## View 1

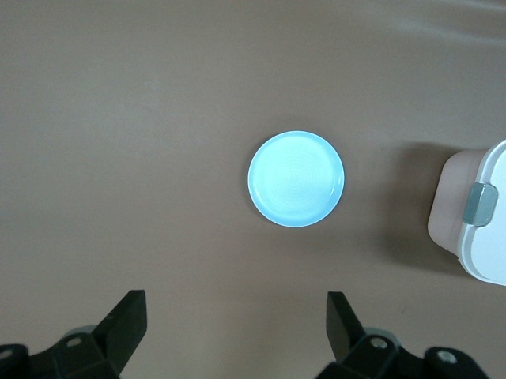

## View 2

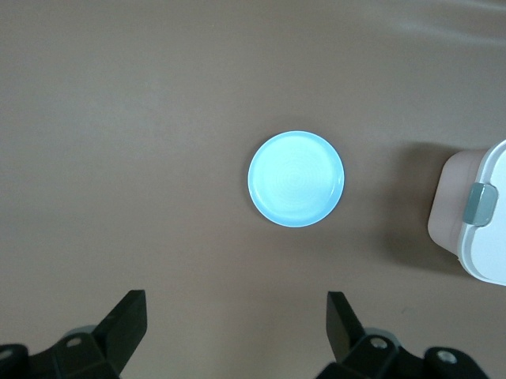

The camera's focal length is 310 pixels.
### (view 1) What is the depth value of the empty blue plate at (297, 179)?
0.602 m

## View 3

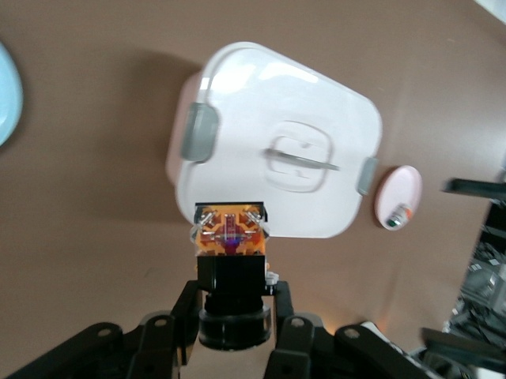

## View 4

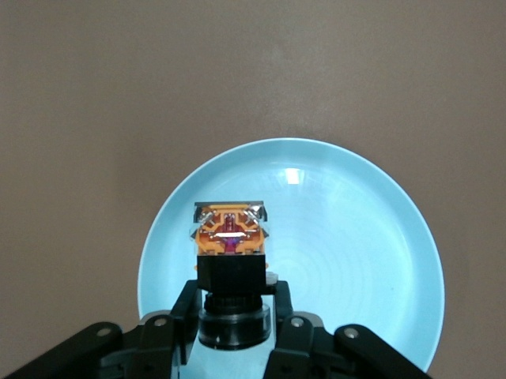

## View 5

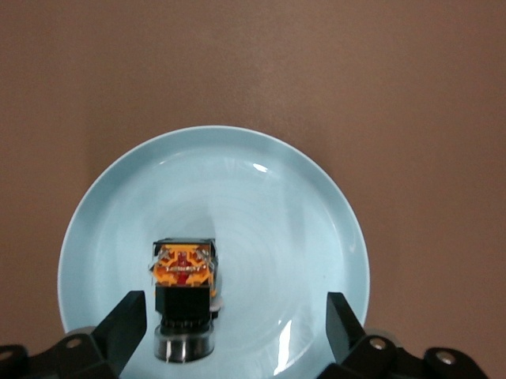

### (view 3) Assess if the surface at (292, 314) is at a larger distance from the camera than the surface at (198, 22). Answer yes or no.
no

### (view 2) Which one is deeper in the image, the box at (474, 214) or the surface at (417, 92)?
the surface at (417, 92)

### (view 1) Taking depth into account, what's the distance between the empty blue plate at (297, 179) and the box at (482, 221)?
0.307 m

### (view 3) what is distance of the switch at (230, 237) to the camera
0.142 m

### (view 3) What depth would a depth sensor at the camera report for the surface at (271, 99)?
0.384 m

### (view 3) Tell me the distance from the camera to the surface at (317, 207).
0.484 m

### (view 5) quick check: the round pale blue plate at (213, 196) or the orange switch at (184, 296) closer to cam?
the orange switch

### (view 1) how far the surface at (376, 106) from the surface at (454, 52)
0.181 m

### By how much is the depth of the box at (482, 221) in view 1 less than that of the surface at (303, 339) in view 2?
0.182 m

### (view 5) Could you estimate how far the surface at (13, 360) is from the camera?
0.095 m

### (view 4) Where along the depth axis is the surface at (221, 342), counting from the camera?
0.134 m

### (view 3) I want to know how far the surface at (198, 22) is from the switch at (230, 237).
0.428 m

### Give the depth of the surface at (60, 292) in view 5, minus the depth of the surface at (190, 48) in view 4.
-0.046 m

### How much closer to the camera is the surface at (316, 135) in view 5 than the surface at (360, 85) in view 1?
0.382 m

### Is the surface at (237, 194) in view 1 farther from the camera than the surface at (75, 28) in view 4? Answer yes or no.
yes

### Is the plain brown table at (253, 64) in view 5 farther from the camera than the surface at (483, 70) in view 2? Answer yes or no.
no

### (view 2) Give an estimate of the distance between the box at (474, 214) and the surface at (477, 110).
0.260 m

